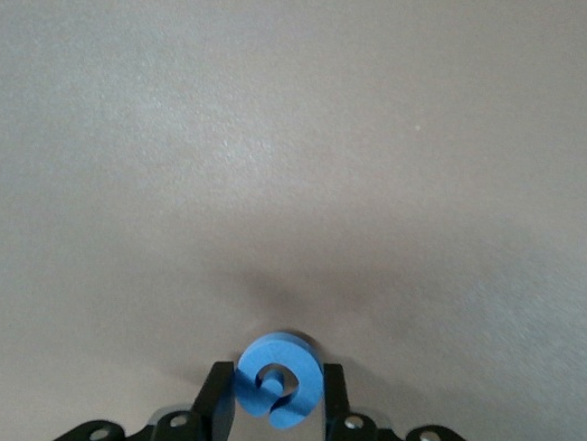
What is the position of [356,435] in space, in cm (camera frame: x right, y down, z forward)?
(1.6, 5.6, 10.9)

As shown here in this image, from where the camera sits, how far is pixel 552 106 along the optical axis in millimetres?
160

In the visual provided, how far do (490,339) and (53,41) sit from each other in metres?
0.204

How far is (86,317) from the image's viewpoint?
172mm

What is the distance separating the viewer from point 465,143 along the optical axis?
16.2 centimetres

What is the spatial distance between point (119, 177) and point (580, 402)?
20.1cm

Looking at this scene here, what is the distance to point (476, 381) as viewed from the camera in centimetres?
16.5

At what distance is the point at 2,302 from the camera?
174 millimetres

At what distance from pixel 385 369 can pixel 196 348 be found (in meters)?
0.075

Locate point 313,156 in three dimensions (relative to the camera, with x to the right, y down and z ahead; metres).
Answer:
(0.008, -0.024, 0.166)

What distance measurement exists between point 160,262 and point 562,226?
155 mm

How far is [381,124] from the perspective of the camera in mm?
164

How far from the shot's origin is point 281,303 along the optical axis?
0.551ft

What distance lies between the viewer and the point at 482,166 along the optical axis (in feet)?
0.533

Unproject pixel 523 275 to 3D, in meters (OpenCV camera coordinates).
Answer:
(0.089, 0.021, 0.163)

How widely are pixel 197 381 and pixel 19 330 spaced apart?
0.245 ft

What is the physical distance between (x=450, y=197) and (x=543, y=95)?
51 mm

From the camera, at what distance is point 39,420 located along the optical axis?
0.175 meters
